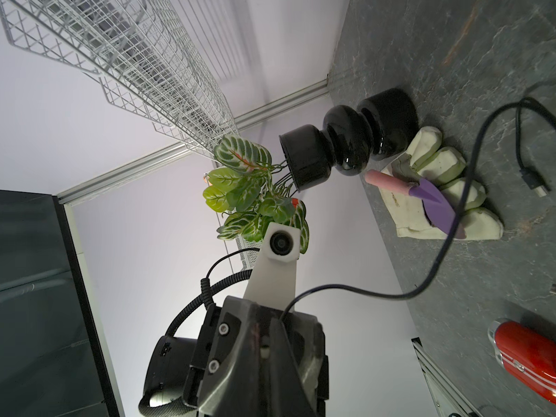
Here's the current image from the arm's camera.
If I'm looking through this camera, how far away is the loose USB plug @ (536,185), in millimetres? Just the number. 210
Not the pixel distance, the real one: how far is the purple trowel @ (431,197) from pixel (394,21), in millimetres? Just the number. 221
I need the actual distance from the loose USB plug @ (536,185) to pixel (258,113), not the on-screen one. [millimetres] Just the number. 626
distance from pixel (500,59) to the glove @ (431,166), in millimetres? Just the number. 132
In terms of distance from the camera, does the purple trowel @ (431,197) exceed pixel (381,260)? no
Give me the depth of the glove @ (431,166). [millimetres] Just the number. 316
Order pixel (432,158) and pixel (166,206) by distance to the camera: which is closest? pixel (432,158)
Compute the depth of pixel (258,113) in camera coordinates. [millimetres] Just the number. 711
